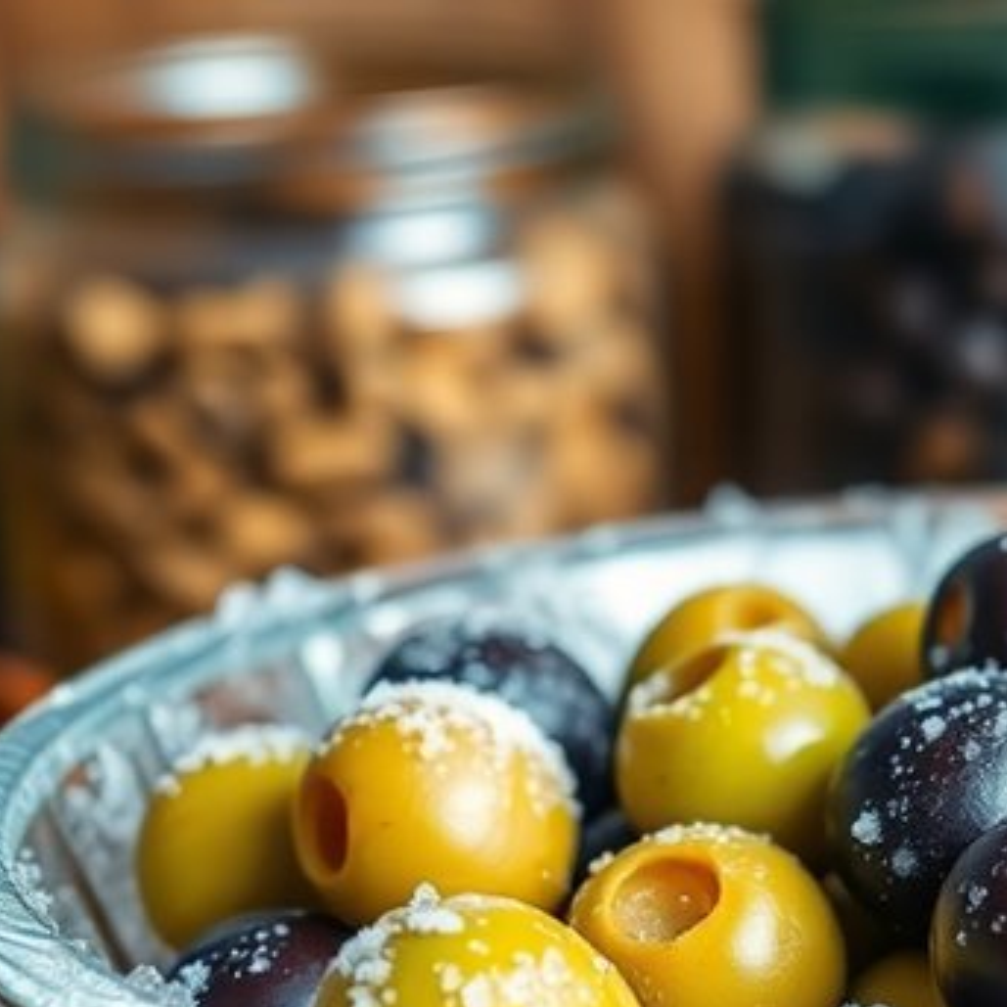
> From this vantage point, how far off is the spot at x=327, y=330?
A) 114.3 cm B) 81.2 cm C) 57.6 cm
C
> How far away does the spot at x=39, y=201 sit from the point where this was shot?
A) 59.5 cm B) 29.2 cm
A
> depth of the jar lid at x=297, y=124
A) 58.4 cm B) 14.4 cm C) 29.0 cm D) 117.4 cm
A
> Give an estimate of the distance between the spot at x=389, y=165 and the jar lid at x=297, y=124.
1.7 cm
